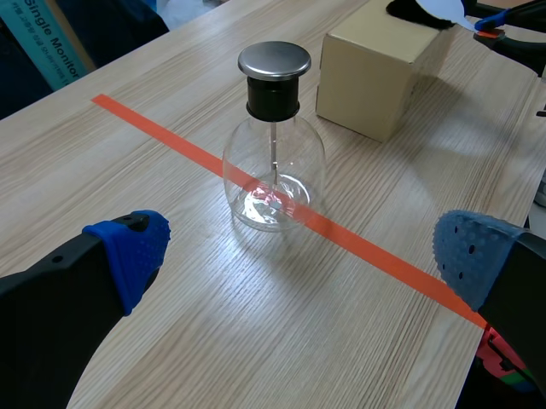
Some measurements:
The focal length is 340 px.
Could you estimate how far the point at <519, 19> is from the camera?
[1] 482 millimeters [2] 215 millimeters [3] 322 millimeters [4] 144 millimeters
[3]
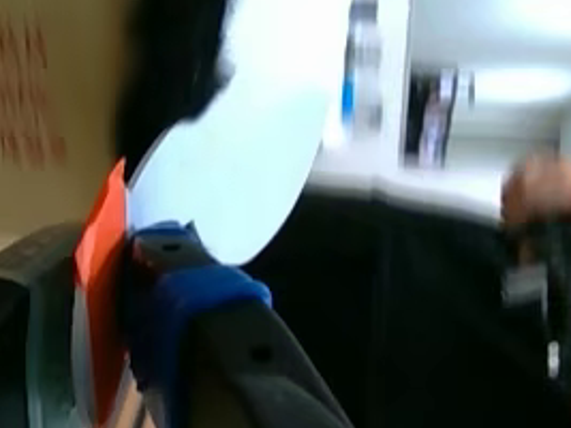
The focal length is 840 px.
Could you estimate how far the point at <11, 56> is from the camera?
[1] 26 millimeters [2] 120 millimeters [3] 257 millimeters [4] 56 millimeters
[2]
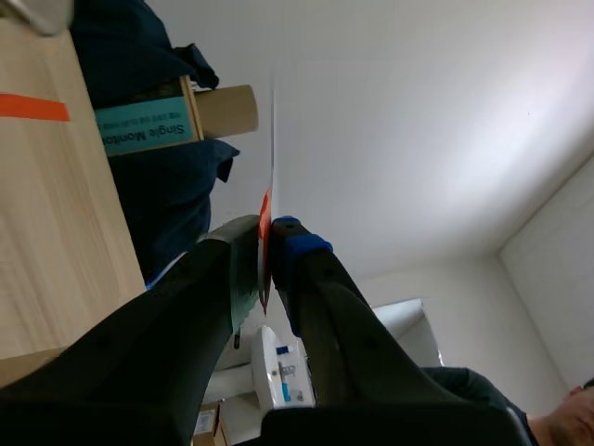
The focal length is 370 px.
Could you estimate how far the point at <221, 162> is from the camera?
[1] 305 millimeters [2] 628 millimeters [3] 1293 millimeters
[2]
